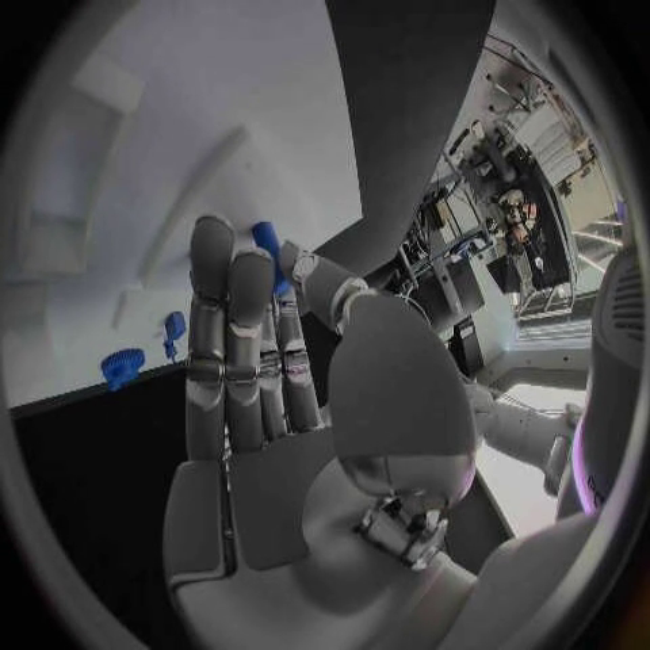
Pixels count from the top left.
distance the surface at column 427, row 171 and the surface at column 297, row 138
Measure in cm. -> 17.7 cm
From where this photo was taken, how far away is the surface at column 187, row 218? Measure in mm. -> 81 mm
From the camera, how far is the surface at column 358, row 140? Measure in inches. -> 4.0 in
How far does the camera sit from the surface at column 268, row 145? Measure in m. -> 0.075 m
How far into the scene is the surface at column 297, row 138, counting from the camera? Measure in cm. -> 7.9 cm
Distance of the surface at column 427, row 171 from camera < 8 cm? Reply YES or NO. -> NO
